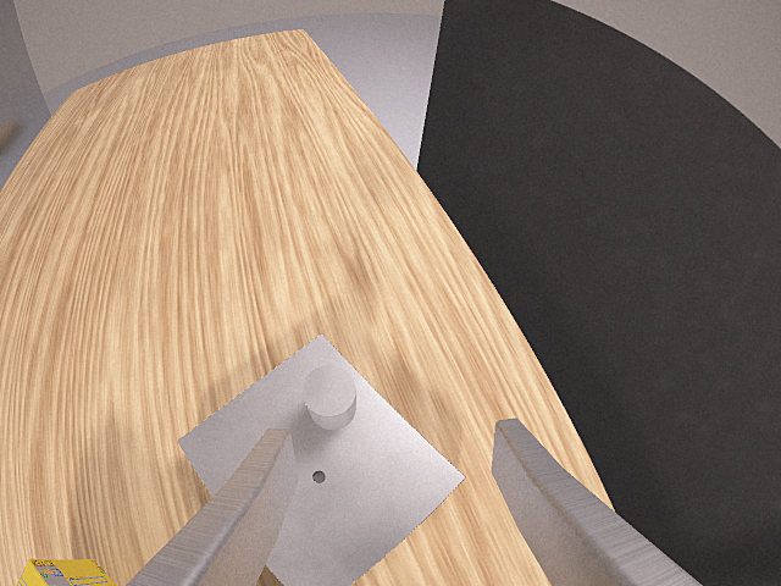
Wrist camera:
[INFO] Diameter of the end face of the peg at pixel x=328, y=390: 2.3cm
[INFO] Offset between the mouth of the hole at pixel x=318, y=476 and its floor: 0.7cm
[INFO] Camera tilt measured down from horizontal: 55 deg
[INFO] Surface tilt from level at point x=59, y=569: 90 deg
